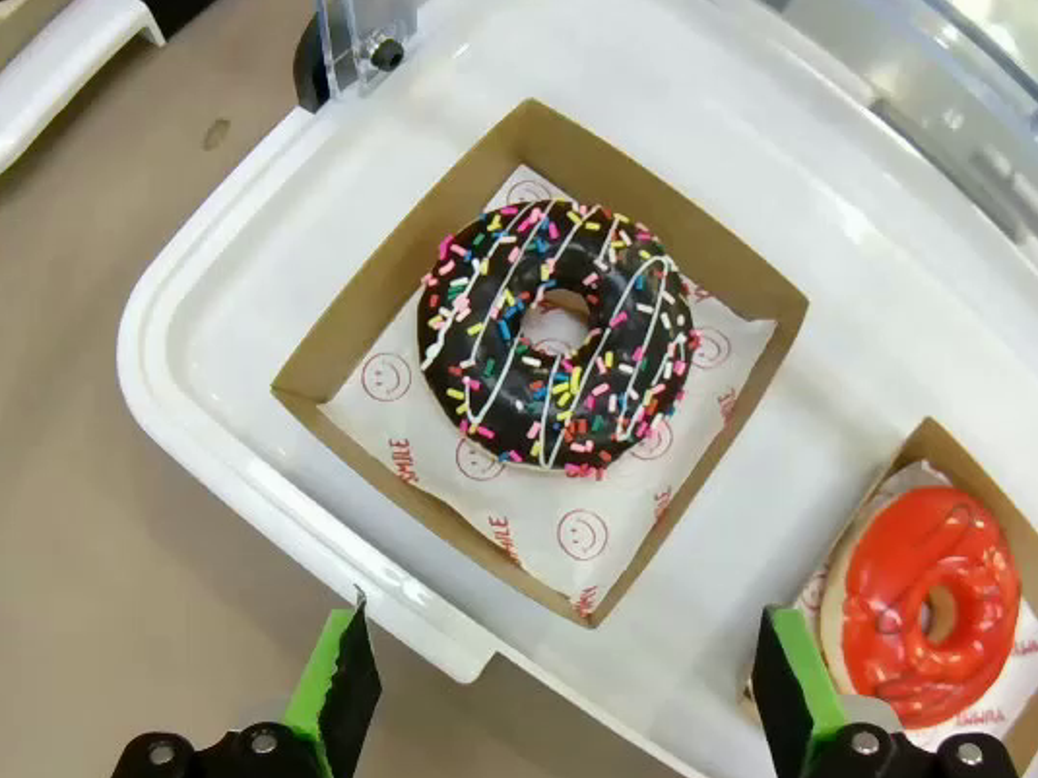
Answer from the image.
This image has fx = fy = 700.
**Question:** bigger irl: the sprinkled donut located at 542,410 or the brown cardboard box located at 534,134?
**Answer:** The brown cardboard box

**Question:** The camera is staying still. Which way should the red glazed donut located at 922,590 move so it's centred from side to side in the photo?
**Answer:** Left

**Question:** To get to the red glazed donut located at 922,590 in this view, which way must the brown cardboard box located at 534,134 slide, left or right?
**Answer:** Right

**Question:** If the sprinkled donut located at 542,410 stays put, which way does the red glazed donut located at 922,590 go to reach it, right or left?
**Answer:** Left

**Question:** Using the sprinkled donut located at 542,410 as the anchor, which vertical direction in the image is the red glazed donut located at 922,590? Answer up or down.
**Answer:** Down

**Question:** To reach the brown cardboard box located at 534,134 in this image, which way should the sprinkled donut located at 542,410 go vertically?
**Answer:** Up

